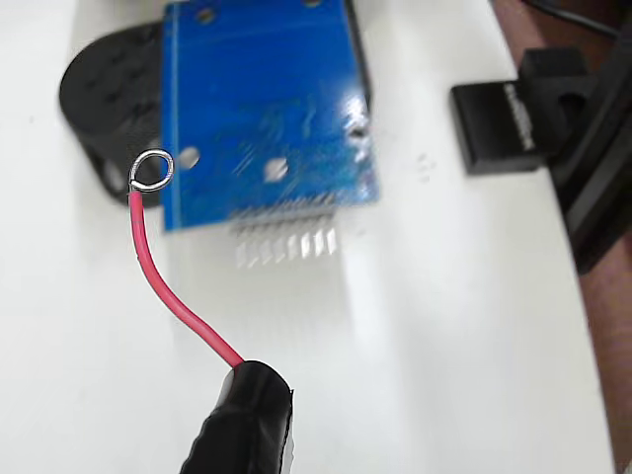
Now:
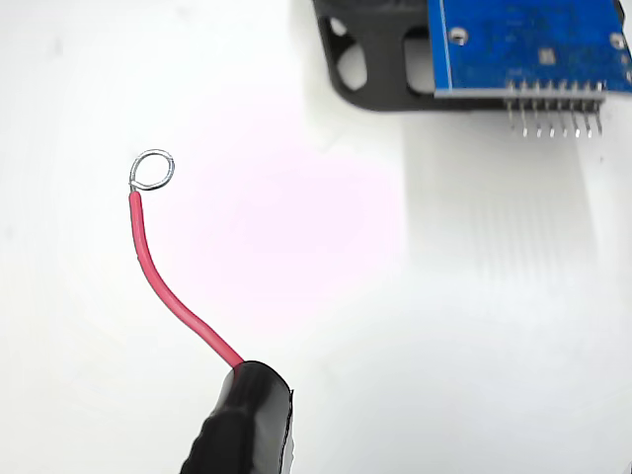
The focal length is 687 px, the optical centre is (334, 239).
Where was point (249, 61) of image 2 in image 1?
[31, 162]
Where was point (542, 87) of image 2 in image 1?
[267, 212]
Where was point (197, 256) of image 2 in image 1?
[9, 365]
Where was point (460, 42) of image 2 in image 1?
[191, 164]
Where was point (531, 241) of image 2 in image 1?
[294, 325]
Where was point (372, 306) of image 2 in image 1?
[156, 402]
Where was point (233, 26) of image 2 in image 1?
[16, 122]
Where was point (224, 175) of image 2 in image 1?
[20, 285]
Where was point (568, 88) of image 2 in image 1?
[294, 206]
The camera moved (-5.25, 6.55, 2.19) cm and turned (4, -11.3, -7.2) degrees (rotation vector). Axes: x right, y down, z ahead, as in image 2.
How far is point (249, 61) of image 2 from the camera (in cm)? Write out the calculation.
In image 1: (31, 162)
Lens distortion: too large to triangulate
Depth ≈ 38.1 cm
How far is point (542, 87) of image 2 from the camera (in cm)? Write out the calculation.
In image 1: (267, 212)
Lens distortion: too large to triangulate
Depth ≈ 24.3 cm
